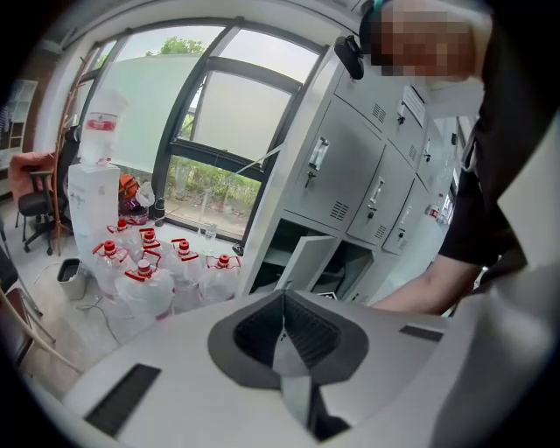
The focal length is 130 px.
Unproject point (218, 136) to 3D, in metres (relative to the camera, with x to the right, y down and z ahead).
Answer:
(-0.536, -0.747, 0.935)

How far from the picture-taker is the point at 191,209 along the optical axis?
1.116m

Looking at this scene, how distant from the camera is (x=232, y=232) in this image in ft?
4.169

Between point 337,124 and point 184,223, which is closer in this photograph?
point 337,124

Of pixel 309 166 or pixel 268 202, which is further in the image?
pixel 268 202

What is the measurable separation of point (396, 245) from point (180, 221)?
165.7 centimetres

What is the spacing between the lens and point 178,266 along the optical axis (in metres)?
0.631

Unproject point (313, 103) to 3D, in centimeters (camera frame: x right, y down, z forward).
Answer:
(13.0, -48.9, 41.7)

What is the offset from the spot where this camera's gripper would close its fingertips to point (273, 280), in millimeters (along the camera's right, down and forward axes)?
(-54, 268, 601)

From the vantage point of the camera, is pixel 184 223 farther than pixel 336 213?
Yes

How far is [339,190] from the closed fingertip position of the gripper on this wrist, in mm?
431

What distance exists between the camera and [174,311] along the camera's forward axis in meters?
0.616

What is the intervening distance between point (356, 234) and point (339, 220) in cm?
12.2

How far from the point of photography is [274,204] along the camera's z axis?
46.7cm

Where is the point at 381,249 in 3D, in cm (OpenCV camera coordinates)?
(54.1, 14.2, 61.1)

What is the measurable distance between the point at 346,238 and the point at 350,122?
0.457 metres

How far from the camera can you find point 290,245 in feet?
2.577

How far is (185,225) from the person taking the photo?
1.047 meters

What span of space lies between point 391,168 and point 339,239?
0.396 meters

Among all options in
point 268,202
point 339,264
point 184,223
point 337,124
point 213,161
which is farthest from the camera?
point 184,223

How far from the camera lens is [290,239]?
87.3 cm

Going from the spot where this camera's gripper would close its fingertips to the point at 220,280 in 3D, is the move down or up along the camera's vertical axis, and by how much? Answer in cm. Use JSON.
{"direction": "down", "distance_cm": 28.4}

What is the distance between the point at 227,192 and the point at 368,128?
3.653ft

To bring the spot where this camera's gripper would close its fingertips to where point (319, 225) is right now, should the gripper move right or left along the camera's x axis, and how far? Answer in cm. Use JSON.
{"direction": "right", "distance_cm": 13.6}

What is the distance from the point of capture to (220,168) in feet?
3.334

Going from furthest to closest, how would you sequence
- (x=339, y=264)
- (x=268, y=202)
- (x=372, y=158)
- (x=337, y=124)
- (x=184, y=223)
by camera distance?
(x=184, y=223), (x=339, y=264), (x=268, y=202), (x=372, y=158), (x=337, y=124)

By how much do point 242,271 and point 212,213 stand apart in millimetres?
768
